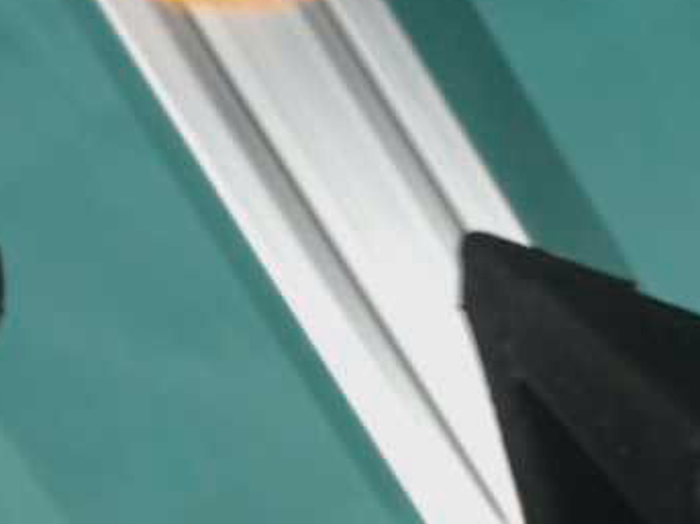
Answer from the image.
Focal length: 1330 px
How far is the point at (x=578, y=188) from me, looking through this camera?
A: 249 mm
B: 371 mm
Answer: B
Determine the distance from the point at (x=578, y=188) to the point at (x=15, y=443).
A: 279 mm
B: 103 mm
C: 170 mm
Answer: C
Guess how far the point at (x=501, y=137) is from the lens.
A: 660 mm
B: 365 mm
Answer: B
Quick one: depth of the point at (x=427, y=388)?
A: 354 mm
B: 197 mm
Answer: A
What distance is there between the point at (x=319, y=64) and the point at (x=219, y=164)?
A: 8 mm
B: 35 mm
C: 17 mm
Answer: B
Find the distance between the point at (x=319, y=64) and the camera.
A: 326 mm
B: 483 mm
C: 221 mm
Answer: A
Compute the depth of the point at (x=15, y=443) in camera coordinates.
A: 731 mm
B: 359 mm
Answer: B
